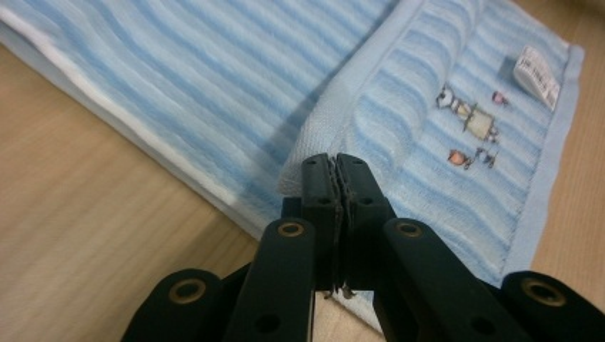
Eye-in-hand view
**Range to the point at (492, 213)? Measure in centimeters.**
Looks like 16.3 cm.

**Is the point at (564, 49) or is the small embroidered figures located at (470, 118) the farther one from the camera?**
It would be the point at (564, 49).

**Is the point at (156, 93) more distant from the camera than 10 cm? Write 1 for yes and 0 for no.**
1

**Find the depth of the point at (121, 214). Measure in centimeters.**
Maybe 12.2 cm.

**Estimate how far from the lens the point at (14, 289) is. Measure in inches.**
The depth is 4.2 in.

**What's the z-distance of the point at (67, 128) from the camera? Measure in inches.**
It's about 5.1 in away.

